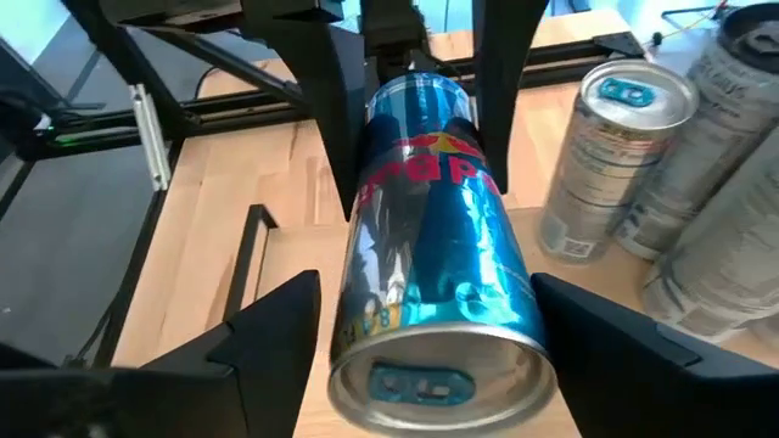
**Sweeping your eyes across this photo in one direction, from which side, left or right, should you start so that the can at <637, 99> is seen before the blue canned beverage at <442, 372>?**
right

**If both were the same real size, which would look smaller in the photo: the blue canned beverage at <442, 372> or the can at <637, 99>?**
the can

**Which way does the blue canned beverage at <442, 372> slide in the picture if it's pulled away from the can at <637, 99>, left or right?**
left

